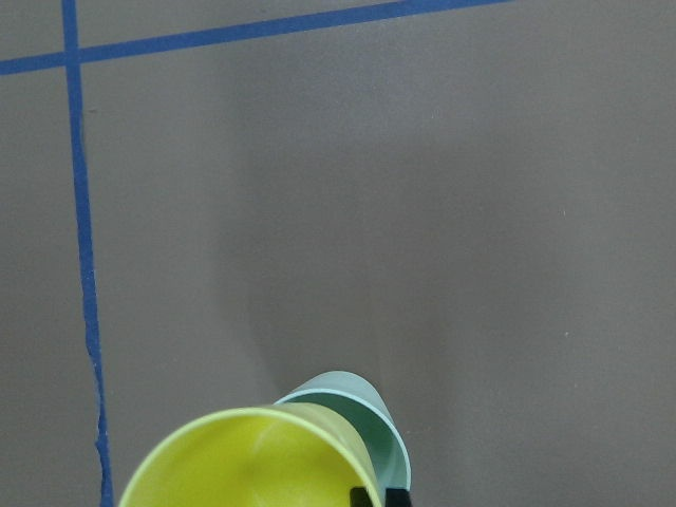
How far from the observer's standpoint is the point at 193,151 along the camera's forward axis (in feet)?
1.051

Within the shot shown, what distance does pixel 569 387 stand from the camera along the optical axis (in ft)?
0.983

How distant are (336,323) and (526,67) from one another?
201 millimetres

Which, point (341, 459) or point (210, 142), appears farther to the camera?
point (210, 142)

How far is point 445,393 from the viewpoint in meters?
0.305

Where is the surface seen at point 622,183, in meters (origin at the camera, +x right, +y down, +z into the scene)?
(0.175, -0.042, 0.299)

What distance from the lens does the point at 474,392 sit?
11.97 inches

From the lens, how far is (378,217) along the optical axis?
31.0 cm

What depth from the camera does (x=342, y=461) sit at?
0.690 ft

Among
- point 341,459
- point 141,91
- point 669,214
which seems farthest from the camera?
point 141,91

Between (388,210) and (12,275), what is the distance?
10.10 inches

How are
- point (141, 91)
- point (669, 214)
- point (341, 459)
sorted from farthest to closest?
1. point (141, 91)
2. point (669, 214)
3. point (341, 459)

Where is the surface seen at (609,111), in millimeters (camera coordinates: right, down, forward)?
(168, -87, 300)

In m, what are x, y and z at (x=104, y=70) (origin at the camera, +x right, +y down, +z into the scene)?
(-0.157, -0.122, 0.326)

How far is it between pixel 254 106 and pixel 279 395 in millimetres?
188

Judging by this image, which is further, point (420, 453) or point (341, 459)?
point (420, 453)

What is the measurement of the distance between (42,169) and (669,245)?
40.6 cm

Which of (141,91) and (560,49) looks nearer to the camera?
(560,49)

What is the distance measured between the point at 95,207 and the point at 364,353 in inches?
7.98

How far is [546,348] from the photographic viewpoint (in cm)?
30.1

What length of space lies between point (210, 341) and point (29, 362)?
12.6 centimetres

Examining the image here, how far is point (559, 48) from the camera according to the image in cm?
30.3

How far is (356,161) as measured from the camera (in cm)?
31.2
